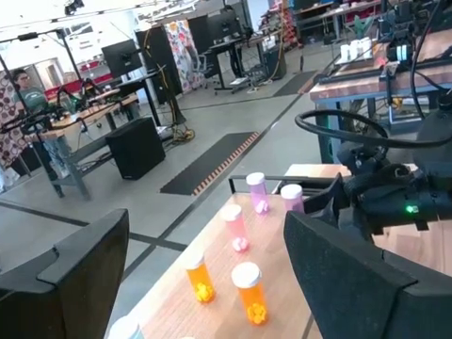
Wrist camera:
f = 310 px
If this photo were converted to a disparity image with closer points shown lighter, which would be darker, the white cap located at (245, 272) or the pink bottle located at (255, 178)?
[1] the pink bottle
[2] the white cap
1
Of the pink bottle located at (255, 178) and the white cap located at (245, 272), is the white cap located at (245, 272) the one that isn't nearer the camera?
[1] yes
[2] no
2
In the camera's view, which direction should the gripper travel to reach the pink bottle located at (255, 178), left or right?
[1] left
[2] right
2
